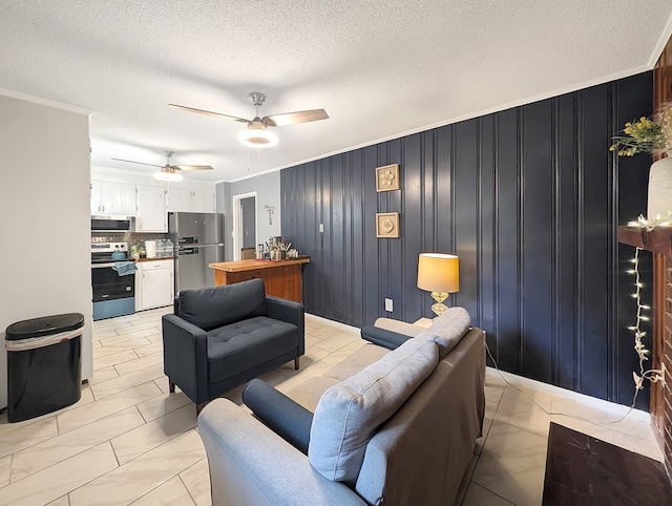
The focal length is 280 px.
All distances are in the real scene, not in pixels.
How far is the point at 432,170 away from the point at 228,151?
2.71 m

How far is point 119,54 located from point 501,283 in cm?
340

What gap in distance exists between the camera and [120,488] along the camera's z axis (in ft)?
4.90

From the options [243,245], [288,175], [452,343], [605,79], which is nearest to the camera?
[452,343]

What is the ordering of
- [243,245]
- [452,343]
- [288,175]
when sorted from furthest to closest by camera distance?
1. [243,245]
2. [288,175]
3. [452,343]

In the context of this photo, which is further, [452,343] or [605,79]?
[605,79]

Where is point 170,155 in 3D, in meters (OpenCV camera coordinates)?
(-2.36, -1.39, 3.98)

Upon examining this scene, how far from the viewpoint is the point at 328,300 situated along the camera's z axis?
4.12 meters

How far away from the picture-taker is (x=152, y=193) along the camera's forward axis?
5.12 m

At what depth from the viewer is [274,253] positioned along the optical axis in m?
4.08

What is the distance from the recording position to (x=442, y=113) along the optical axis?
267cm

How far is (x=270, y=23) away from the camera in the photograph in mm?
1535

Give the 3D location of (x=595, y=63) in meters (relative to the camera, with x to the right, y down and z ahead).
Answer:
(1.77, -1.29, 1.90)

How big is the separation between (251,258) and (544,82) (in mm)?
4144

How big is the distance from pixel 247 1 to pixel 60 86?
1833 millimetres

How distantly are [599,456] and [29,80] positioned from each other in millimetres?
4567

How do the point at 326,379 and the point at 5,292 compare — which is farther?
the point at 5,292

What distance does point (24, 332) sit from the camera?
79.0 inches

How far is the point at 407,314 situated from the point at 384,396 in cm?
249

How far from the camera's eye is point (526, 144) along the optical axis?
2.40m

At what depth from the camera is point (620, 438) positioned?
72.7 inches

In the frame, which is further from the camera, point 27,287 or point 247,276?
point 247,276

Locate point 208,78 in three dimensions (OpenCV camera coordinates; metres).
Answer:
(-0.94, -1.29, 2.05)
